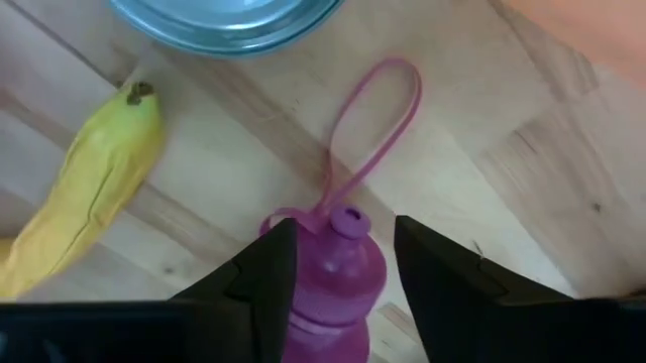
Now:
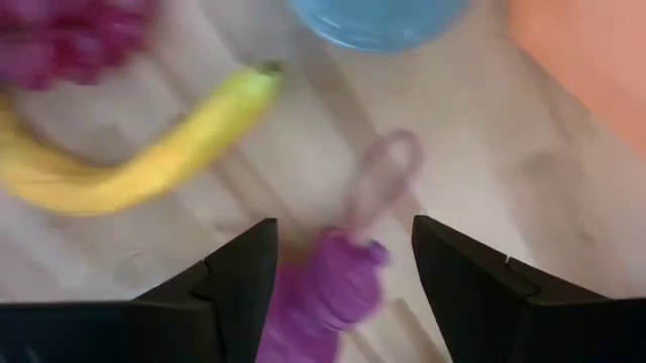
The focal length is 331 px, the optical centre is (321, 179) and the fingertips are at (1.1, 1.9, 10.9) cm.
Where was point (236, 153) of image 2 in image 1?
[150, 190]
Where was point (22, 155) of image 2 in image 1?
out of view
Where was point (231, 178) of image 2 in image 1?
[156, 217]
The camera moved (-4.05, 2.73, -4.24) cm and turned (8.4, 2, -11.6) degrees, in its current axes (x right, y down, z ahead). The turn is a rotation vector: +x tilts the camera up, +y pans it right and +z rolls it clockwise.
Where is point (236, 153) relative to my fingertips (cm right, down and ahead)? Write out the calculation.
In image 1: (150, 190)
Lens distortion: small
With the camera's turn undone = (150, 190) rotated by (-8.4, -2, 11.6) degrees = (130, 202)
Disparity in x = 130 - 236 = -106 px
Pixels from centre = 130 - 321 = -191 px
Depth = (focal length × move right - pixels from centre × move ahead) / disparity = (331 × (-4.05) - (-191) × (-4.24)) / (-106) = (-1340.55 - 809.84) / (-106) = -2150.39 / (-106) = 20.3 cm
Right of the camera = (x - centre x) × depth / focal length = (236 - 321) × 20.3 / 331 = -5.2 cm
Down from the camera = (y - centre y) × depth / focal length = (153 - 179) × 20.3 / 331 = -1.6 cm
Offset = (right, down, depth) - fingertips = (-5.2, -1.6, 20.3) - (1.1, 1.9, 10.9) = (-6.3, -3.5, 9.4) cm
Between the fingers? no
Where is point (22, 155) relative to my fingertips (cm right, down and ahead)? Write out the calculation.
In image 1: out of view, so can't triangulate
Estimated depth ≈ 18.7 cm
Right of the camera ≈ -17.1 cm
Down from the camera ≈ -1.3 cm
Offset = (right, down, depth) - fingertips = (-17.1, -1.3, 18.7) - (1.1, 1.9, 10.9) = (-18.2, -3.2, 7.8) cm
Between the fingers? no
